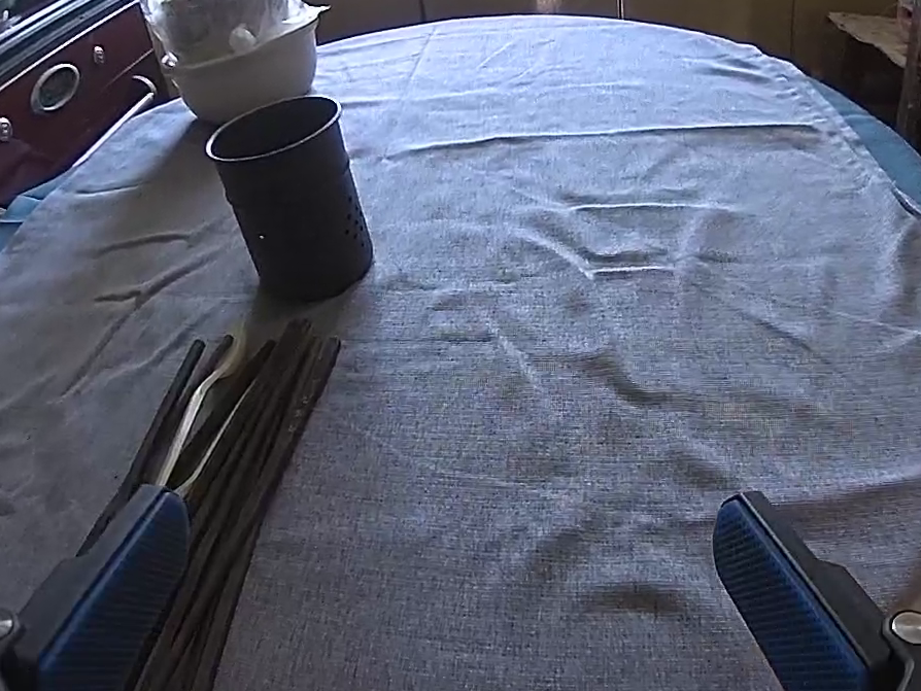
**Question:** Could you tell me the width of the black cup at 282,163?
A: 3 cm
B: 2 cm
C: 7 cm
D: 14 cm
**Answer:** C

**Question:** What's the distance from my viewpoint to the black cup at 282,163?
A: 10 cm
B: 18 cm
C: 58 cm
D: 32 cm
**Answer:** D

